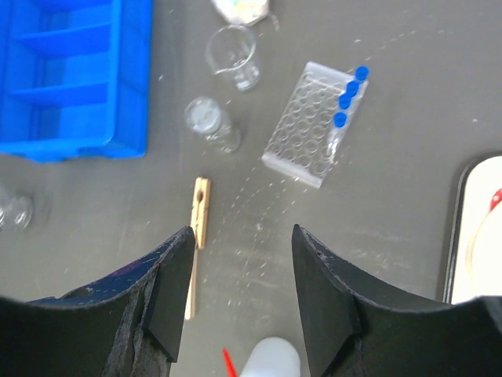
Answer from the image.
If a pan meant to centre the blue divided bin at (75, 55) went the right way but far too far, which edge of the view would the blue divided bin at (75, 55) drift toward, right or left? Return JSON. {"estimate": "right"}
The blue cap at (363, 71) would end up on which side, right or left, if the picture were turned through 180°? Return JSON. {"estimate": "left"}
